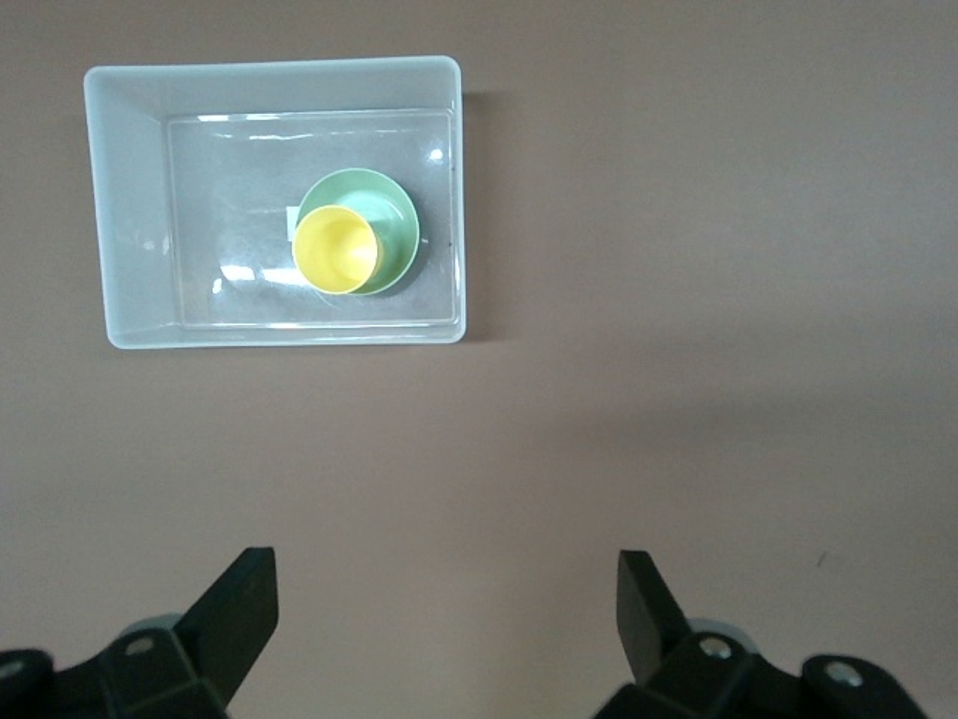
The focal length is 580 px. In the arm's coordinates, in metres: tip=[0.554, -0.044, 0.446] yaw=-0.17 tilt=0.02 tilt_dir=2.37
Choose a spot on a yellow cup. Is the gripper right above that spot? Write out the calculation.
Yellow cup: pixel (337, 250)
Where the gripper would land: (482, 393)
Gap right in the image ≈ -0.125 m
Gap up in the image ≈ 0.140 m
Image right, in the arm's axes = (cos(yaw), sin(yaw)) = (cos(-0.17), sin(-0.17)) = (0.986, -0.169)
Image up, in the arm's axes = (-sin(yaw), cos(yaw)) = (0.169, 0.986)
Move = gap right × image right + gap up × image up = -0.125 × (0.986, -0.169) + 0.140 × (0.169, 0.986) = (-0.100, 0.159) m
Target = tip + move = (0.554, -0.044) + (-0.100, 0.159) = (0.454, 0.115) m
Length of the move = √((-0.100)² + 0.159²) = 0.188 m
Lined up (within 0.02 m)? 0.188 ≥ 0.02, so no
